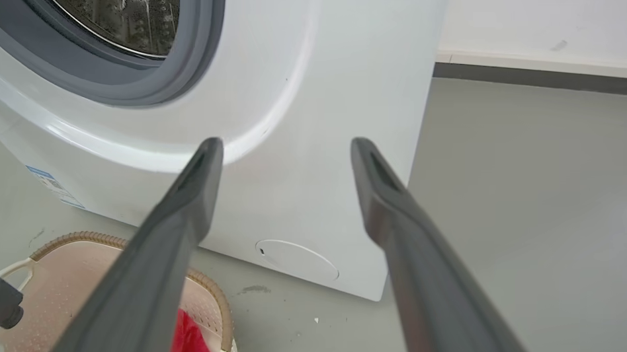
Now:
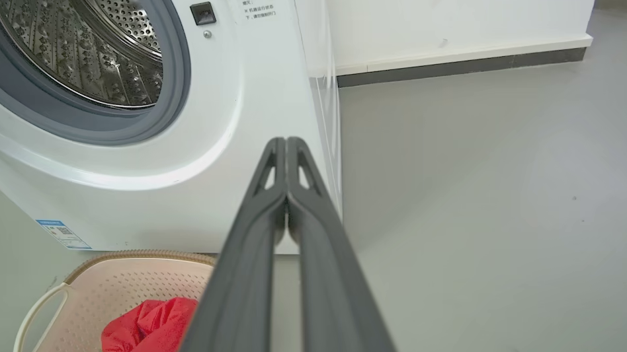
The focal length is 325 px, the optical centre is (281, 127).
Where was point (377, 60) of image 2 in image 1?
[466, 50]
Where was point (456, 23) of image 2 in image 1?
[586, 22]
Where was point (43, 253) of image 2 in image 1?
[37, 198]
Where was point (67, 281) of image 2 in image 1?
[34, 257]
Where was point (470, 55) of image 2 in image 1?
[591, 67]
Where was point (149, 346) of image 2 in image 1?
out of view
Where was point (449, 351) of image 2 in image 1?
out of view
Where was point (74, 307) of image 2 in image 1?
[39, 288]
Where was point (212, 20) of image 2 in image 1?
out of view
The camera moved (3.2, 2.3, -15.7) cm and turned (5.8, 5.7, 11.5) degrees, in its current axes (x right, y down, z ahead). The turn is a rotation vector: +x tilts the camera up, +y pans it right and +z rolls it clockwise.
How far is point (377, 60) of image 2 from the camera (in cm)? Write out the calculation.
Same point in image 1: (466, 50)
Lens distortion: small
Without the rotation = (466, 50) rotated by (-5.8, -5.7, -11.5) degrees = (408, 57)
Disparity in x = 408 - 377 = 31 px
Pixels from centre = 408 - 281 = 127 px
Depth = (focal length * move right - pixels from centre * move ahead) / disparity = (325 * 3.2 - 127 * (-15.7)) / 31 = (1040 - (-1993.9)) / 31 = 3033.9 / 31 = 97.9 cm
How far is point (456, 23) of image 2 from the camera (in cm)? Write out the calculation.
Same point in image 1: (586, 22)
Lens distortion: too large to triangulate
Estimated depth: about 87.3 cm
